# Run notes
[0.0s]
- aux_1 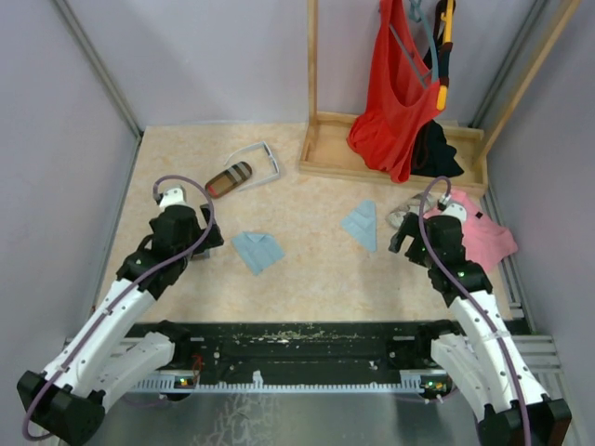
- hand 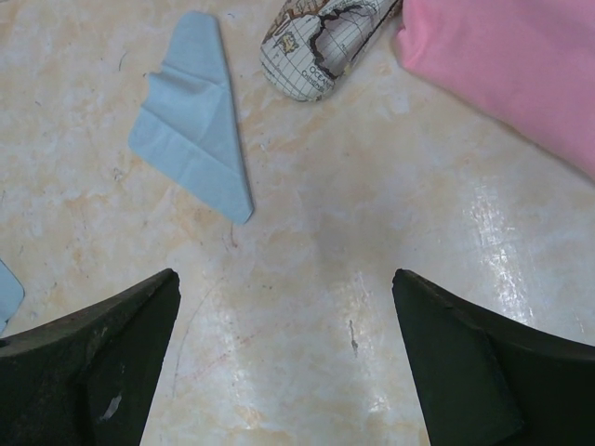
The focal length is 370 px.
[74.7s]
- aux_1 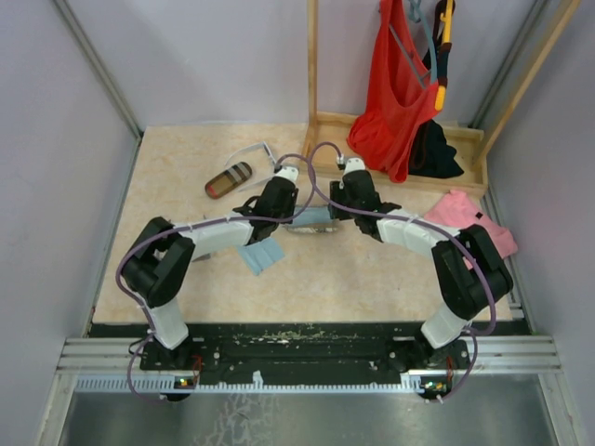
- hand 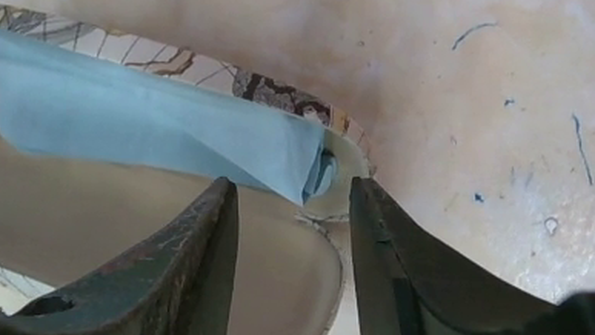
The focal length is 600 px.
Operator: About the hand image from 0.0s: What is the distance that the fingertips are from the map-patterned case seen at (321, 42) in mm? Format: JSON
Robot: {"result_mm": 157}
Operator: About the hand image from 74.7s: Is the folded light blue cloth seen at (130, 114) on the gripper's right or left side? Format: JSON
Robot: {"result": "left"}
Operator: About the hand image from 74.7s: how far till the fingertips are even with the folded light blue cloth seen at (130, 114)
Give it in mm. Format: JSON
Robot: {"result_mm": 61}
